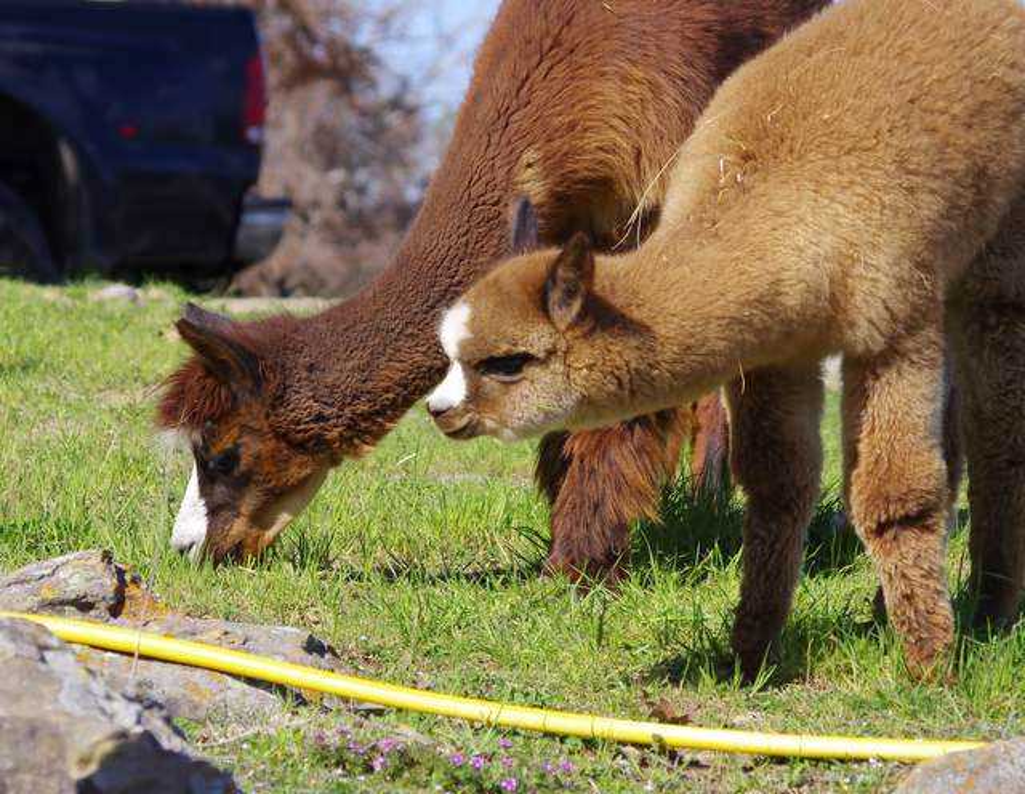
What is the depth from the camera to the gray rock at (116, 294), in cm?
1968.2
